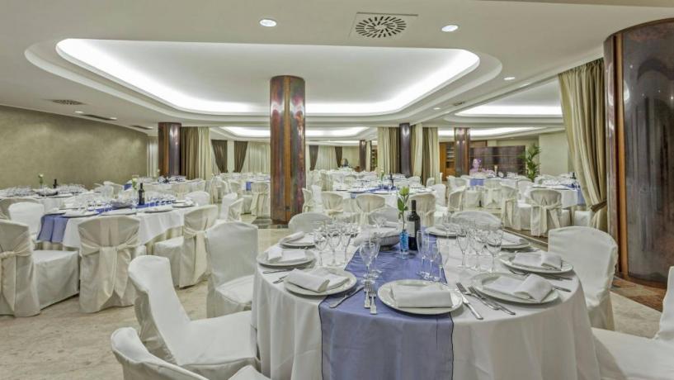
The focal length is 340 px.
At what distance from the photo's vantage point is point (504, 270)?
5.86ft

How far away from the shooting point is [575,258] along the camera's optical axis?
7.44 ft

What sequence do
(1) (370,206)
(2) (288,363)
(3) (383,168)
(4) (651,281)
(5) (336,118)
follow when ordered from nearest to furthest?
1. (2) (288,363)
2. (4) (651,281)
3. (1) (370,206)
4. (5) (336,118)
5. (3) (383,168)

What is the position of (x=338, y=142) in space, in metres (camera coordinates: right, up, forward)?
(0.11, 3.24, 23.31)

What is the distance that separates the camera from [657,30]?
3.69 meters

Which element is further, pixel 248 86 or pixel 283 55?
pixel 248 86

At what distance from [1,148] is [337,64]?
8821 mm

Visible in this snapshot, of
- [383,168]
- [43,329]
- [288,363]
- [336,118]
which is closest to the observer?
[288,363]

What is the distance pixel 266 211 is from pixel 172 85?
393 centimetres

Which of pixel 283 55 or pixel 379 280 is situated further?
pixel 283 55

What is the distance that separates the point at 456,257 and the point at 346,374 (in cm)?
108

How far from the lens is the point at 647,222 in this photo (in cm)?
371

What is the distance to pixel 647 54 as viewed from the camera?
371cm

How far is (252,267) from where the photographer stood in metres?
2.64

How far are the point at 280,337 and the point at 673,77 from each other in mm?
4655

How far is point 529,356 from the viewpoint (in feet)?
3.84

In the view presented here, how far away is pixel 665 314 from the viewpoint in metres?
1.65

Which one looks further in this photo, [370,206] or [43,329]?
[370,206]

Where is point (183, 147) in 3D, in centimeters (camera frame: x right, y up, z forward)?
(-625, 173, 1392)

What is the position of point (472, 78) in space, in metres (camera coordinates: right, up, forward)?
(2.59, 2.13, 6.55)

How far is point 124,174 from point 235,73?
951 centimetres

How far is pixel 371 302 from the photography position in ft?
4.27

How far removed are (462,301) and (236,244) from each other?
5.94 feet
